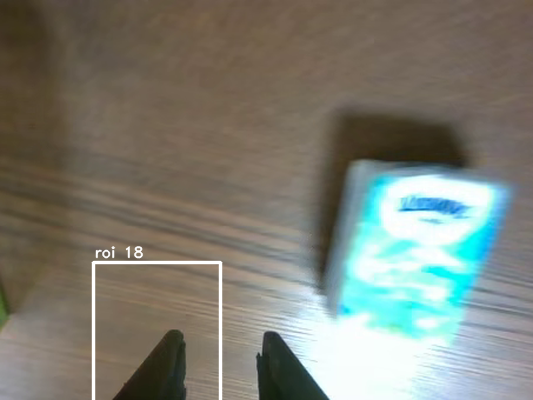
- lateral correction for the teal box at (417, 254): right 0.076 m
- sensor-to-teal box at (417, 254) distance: 0.147 m
